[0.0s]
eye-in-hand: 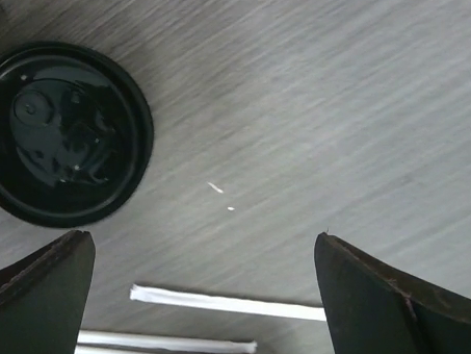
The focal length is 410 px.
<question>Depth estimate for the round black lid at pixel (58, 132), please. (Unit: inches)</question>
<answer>8 inches.</answer>
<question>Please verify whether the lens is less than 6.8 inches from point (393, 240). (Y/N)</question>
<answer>N.</answer>
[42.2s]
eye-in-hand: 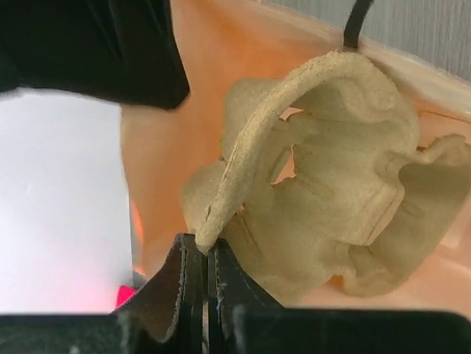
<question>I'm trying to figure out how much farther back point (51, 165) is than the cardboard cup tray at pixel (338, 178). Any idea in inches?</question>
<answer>20 inches.</answer>
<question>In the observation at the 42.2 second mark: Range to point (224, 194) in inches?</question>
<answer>5 inches.</answer>
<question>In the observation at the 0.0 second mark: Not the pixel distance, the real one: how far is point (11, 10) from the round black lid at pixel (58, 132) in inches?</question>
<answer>3 inches.</answer>
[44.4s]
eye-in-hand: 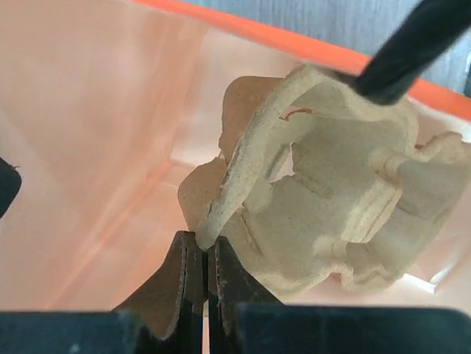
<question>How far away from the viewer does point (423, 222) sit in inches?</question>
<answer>8 inches.</answer>
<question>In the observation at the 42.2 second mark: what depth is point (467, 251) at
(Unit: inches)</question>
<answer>16 inches.</answer>
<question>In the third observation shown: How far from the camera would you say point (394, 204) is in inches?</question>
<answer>8 inches.</answer>
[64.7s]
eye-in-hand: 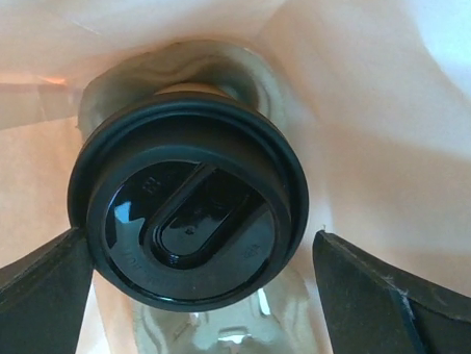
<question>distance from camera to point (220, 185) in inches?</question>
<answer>5 inches.</answer>
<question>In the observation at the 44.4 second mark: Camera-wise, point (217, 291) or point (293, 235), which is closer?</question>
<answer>Point (217, 291).</answer>
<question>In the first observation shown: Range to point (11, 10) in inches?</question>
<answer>8 inches.</answer>
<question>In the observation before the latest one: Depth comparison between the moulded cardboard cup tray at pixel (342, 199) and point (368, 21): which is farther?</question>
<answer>Point (368, 21).</answer>
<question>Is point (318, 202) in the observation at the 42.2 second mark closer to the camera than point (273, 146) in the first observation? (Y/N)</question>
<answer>Y.</answer>
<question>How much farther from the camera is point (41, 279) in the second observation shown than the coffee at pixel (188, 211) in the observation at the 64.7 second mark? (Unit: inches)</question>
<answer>22 inches.</answer>
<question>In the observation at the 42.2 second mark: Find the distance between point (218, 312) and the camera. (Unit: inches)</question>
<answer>3 inches.</answer>
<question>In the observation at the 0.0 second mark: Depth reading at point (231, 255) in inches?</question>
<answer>11 inches.</answer>
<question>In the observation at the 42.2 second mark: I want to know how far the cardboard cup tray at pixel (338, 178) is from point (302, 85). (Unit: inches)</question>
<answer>3 inches.</answer>
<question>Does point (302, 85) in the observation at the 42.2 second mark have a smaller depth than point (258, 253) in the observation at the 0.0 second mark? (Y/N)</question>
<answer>Y.</answer>
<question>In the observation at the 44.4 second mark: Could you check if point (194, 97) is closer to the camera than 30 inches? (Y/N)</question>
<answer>Y.</answer>
